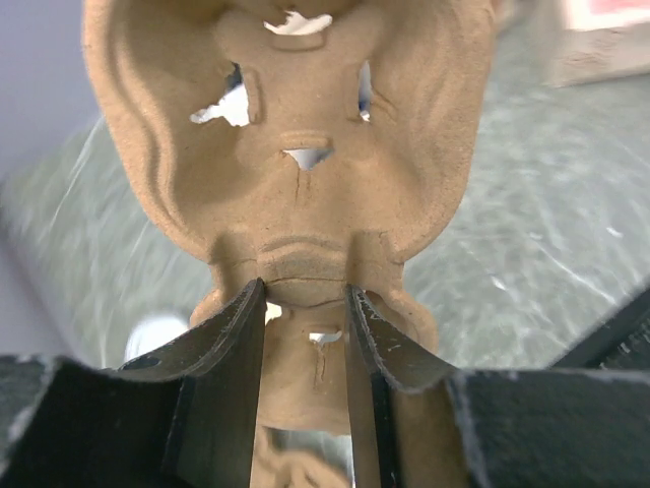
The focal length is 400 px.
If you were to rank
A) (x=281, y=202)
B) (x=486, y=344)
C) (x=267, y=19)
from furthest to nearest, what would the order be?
(x=486, y=344)
(x=281, y=202)
(x=267, y=19)

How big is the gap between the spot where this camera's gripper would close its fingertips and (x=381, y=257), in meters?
0.031

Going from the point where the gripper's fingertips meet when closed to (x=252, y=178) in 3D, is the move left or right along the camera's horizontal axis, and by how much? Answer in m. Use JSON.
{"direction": "left", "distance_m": 0.022}

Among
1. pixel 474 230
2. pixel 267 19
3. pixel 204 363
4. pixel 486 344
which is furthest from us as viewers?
pixel 474 230

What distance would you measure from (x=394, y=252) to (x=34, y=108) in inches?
25.67

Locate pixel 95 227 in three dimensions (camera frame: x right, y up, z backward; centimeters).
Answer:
(-34.4, 2.9, -59.7)

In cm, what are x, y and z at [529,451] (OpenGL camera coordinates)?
(1.6, -1.6, -3.0)

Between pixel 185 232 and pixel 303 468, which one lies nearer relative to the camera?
pixel 185 232

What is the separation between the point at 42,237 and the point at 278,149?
0.604m

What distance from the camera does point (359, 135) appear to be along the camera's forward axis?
0.149m

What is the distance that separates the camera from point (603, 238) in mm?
540

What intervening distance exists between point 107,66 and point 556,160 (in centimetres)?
62.3

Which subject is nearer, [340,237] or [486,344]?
[340,237]

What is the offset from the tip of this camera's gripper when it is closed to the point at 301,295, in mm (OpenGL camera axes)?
(-3, -1, -1)

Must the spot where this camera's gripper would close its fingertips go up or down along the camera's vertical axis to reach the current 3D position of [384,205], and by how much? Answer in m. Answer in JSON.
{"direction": "up", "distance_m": 0.032}

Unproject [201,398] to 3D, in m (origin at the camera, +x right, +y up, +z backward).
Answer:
(-0.020, -0.025, -0.066)

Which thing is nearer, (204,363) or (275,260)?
(204,363)

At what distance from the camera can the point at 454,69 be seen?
0.101 metres

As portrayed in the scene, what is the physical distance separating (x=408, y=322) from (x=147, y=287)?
502mm

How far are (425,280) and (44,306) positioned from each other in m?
0.549

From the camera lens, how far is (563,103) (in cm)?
60.3

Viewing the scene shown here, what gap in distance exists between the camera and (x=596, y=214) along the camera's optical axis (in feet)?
1.806

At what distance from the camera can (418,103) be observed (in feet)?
0.361

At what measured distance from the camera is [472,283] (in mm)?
535

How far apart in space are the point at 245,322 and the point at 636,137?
70.0 cm

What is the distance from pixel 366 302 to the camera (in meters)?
0.122

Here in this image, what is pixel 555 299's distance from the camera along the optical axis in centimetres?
52.2
